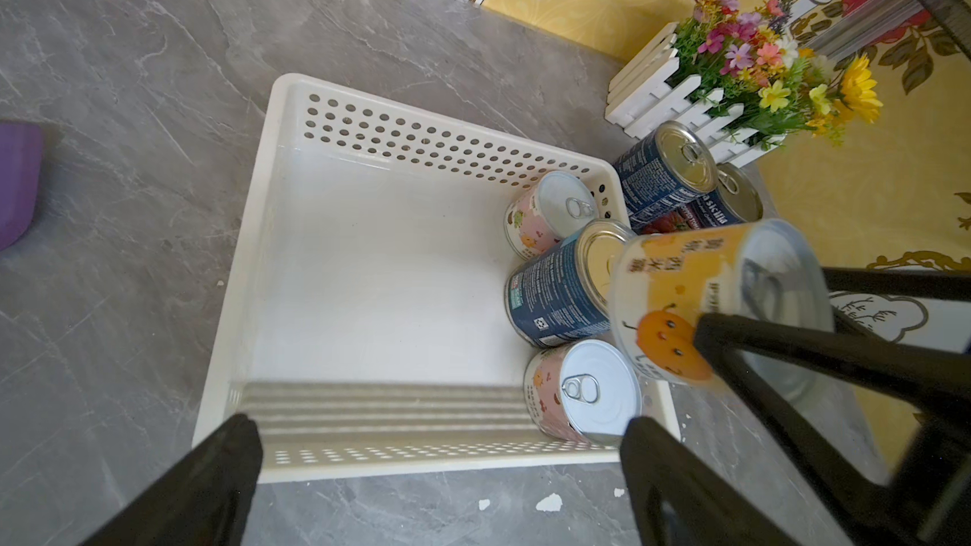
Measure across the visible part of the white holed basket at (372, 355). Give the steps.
Real size ≈ 26.4 cm
Opposite edges: (399, 473), (477, 126)
Size in pixels = sqrt((477 - 399)^2 + (473 - 126)^2) = 356 px
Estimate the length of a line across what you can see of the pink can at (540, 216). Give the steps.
Real size ≈ 9.7 cm
Opposite edges: (508, 240), (585, 185)
Size in pixels = sqrt((585 - 508)^2 + (240 - 185)^2) = 95 px
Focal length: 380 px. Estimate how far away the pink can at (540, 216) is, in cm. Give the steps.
Depth = focal length * real size / size in pixels = 380 * 9.7 / 95 = 38.8 cm
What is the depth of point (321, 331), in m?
0.312
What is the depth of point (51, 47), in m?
0.318
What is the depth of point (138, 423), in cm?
25.0
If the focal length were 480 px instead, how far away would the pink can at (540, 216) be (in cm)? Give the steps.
Depth = focal length * real size / size in pixels = 480 * 9.7 / 95 = 49.0 cm
